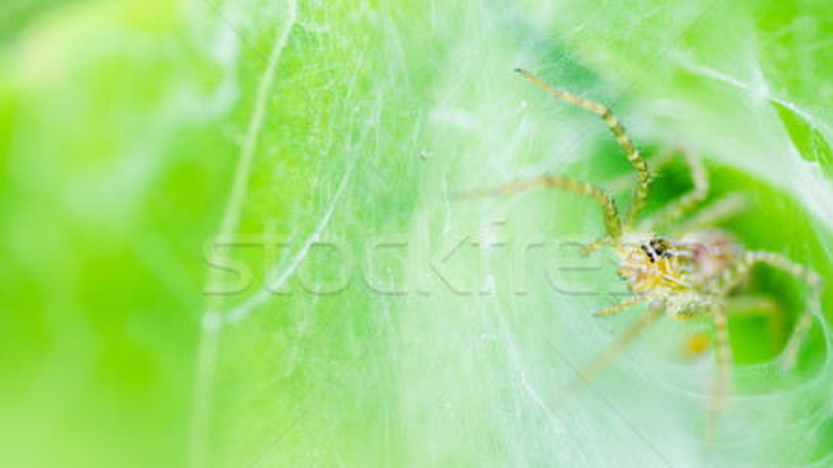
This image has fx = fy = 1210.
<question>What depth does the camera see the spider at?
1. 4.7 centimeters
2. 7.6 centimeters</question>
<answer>2</answer>
